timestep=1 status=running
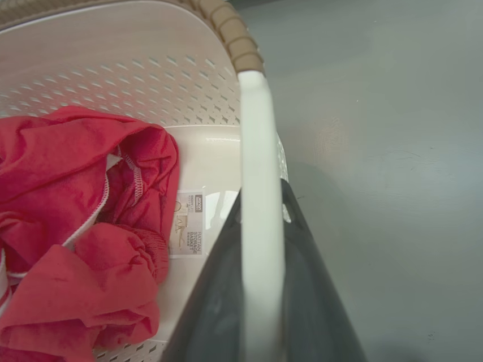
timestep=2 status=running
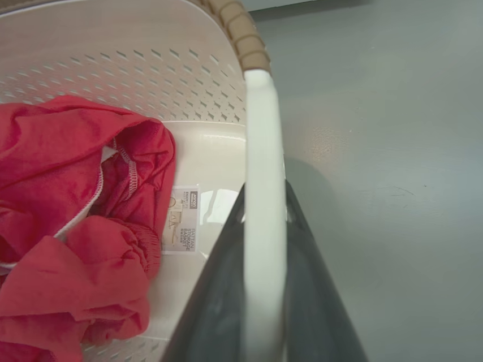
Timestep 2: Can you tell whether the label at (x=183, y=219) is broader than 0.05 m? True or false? False.
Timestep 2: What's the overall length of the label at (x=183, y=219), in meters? It's 0.051 m long.
